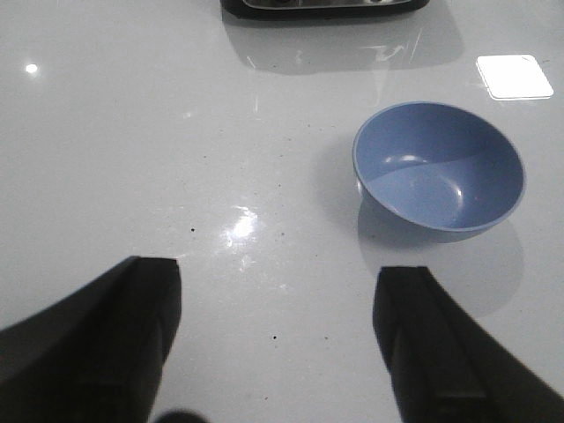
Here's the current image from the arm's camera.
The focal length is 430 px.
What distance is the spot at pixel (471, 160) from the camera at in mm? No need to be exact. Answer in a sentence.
The camera sees the spot at pixel (471, 160) at a depth of 390 millimeters.
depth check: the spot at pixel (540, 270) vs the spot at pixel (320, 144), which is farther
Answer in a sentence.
Of the spot at pixel (540, 270) and the spot at pixel (320, 144), the camera is farther from the spot at pixel (320, 144).
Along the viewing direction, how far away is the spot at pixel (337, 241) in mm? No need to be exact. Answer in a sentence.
The range from the camera to the spot at pixel (337, 241) is 367 millimeters.
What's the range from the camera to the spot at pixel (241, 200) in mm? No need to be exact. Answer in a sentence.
The spot at pixel (241, 200) has a depth from the camera of 392 millimeters.
